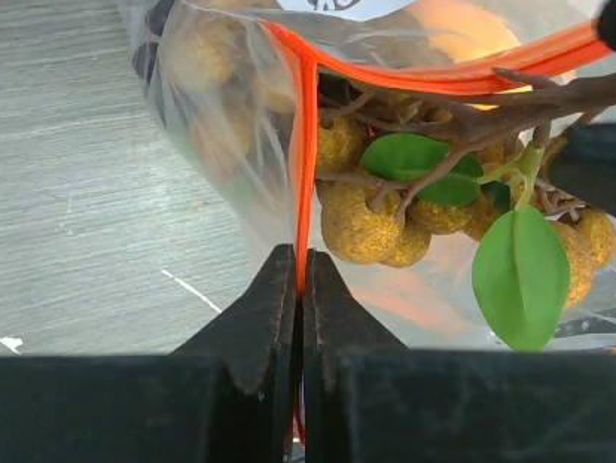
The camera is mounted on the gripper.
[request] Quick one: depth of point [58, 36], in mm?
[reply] 301 mm
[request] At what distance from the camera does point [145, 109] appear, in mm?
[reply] 329 mm
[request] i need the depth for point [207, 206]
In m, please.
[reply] 0.361 m
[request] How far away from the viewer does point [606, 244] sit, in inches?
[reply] 6.4 in
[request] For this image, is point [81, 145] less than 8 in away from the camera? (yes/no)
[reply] no
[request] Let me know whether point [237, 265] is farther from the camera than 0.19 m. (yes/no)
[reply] yes
